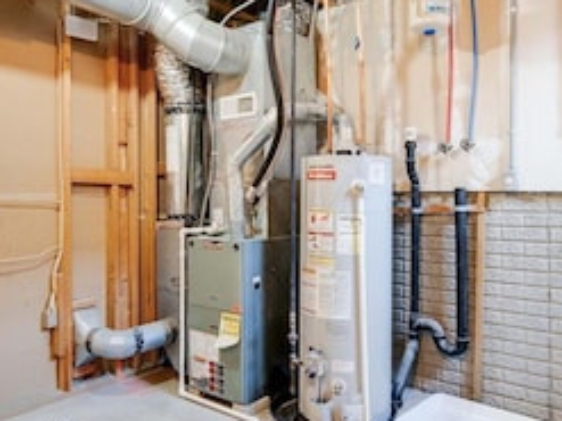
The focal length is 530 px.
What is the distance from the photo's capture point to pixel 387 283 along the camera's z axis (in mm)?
2642

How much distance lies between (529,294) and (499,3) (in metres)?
1.48

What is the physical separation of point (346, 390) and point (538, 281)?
1090 millimetres

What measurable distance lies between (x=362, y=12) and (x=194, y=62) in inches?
41.6

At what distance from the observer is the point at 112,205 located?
3359 mm

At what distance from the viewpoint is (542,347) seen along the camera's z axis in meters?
2.65

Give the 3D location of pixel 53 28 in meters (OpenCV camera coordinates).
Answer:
(-1.30, -1.04, 2.99)

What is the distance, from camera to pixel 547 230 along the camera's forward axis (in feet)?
8.65

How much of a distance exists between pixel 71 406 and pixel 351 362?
159 cm

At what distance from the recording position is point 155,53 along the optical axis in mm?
3349

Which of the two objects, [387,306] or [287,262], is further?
[287,262]

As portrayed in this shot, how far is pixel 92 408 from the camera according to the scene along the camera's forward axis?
2918 millimetres

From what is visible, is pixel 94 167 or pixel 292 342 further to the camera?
pixel 94 167

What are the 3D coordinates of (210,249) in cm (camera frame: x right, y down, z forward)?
(-40, 21, 296)

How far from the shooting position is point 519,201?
271cm

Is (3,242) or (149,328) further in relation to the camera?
(149,328)

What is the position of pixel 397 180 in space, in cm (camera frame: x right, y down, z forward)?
(65, -18, 305)

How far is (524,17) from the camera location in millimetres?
2649

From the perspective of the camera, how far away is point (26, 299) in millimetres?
2916

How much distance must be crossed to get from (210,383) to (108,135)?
1.63 m

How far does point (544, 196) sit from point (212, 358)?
1914 mm
